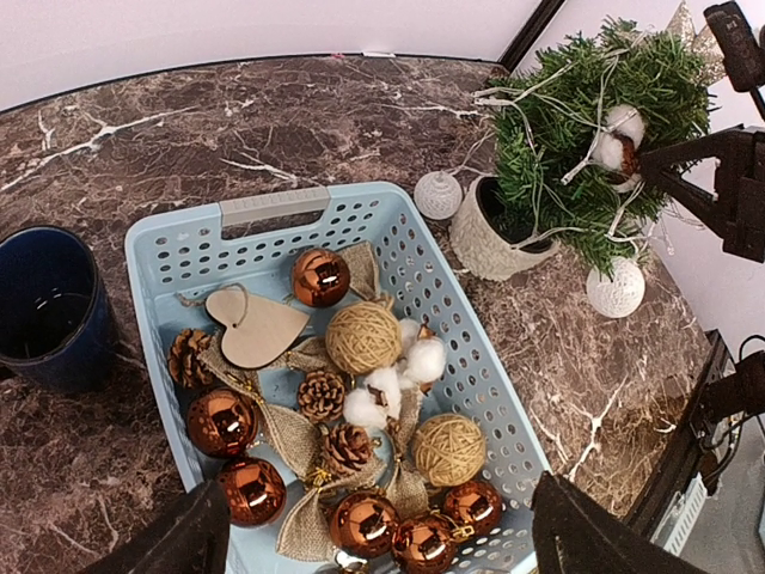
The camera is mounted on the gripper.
Which way in the image would the little pinecone near (323, 389) need to slide to cover the dark cup near (54, 304), left or right?
Left
If the gripper drifted off the dark cup near (54, 304) and ended up over the brown cloth ribbon near (404, 490), which way did it drift, right or left?
Right
Want the blue basket near (179, 251) farther from the image centre? Push it from which side, left or right?
Right
